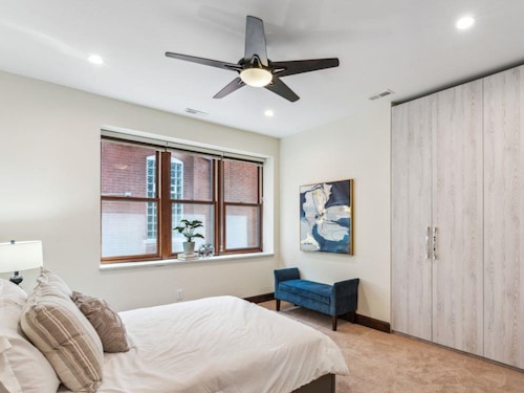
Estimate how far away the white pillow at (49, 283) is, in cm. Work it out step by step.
Opposite edges: (31, 292), (71, 292)
Real span ~ 24.4 cm
Span in the image = 71 - 31 = 40 px
Focal length ~ 300 px
Distance from the camera = focal length * real span / span in the image = 300 * 24.4 / 40 = 183.0 cm
